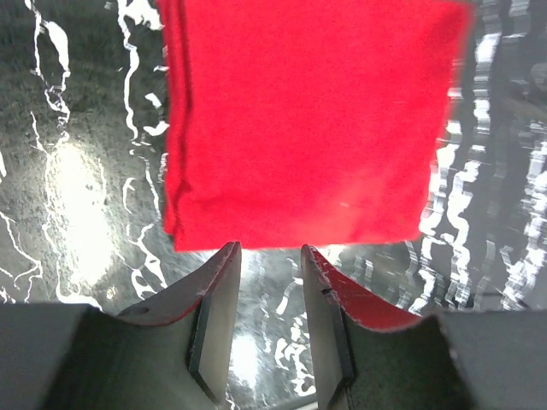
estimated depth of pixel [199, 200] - 250 millimeters
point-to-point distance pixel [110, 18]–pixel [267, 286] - 247 millimeters
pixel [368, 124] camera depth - 277 millimeters
